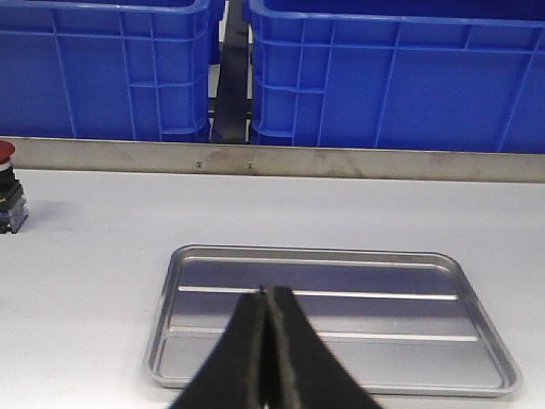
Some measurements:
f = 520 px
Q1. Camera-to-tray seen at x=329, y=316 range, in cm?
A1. 38.9

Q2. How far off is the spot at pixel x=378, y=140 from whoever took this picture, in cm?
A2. 58.6

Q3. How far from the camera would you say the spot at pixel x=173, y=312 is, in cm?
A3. 38.4

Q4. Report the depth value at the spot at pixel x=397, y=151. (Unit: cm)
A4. 58.2

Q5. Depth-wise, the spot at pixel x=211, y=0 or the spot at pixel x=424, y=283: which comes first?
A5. spot at pixel x=424, y=283

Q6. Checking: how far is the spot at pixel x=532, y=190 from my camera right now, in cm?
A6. 58.8

